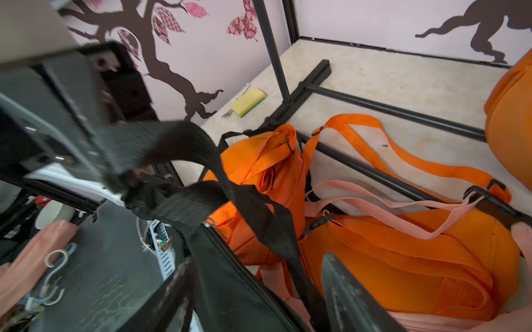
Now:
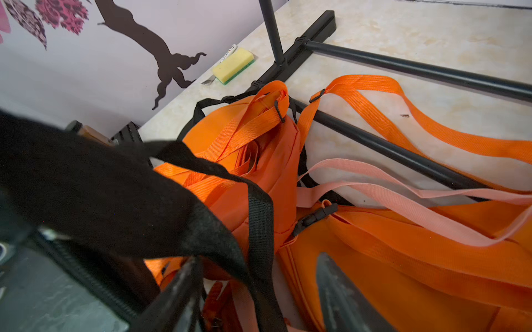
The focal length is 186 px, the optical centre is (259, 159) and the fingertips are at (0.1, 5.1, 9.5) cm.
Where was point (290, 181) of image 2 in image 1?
[300, 197]
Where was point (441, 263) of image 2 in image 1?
[404, 251]
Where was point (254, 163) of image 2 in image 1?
[271, 184]
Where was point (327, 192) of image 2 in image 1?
[327, 205]
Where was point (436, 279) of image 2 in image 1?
[401, 262]
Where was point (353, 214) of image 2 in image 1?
[345, 220]
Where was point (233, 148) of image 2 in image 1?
[255, 172]
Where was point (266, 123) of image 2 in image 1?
[280, 155]
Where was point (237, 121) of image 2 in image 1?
[258, 152]
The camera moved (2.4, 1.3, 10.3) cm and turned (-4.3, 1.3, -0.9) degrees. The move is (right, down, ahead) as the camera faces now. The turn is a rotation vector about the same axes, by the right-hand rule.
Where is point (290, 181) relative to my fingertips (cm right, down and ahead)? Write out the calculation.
In image 1: (300, 197)
Lens distortion: small
Without the rotation = (300, 197) rotated by (4.3, -1.3, 0.9) degrees = (295, 183)
Shift in x = 295 - 290 = 5 px, too small to triangulate
Depth ≈ 21.3 cm
Right of the camera ≈ 3.6 cm
Down from the camera ≈ 2.3 cm
From the fingertips = (right, down, depth) - fingertips = (3.6, 2.3, 21.3) - (0.1, 5.1, 9.5) = (3.5, -2.8, 11.8) cm
Would the fingertips close on that exact spot? no
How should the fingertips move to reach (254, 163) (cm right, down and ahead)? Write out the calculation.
In image 1: (271, 184)
Lens distortion: small
Without the rotation = (271, 184) rotated by (4.3, -1.3, 0.9) degrees = (266, 170)
Shift in x = 266 - 254 = 12 px
Pixels from centre = 266 - 259 = 7 px
Depth = (focal length · move right - pixels from centre · move ahead) / shift = (186 · 2.4 - 7 · 10.3) / 12 = (446.4 - 72.1) / 12 = 374.3 / 12 = 31.2 cm
Right of the camera = (x - centre x) · depth / focal length = (254 - 259) · 31.2 / 186 = -0.8 cm
Down from the camera = (y - centre y) · depth / focal length = (163 - 159) · 31.2 / 186 = 0.7 cm
From the fingertips = (right, down, depth) - fingertips = (-0.8, 0.7, 31.2) - (0.1, 5.1, 9.5) = (-0.9, -4.4, 21.7) cm
Would the fingertips close on that exact spot? no
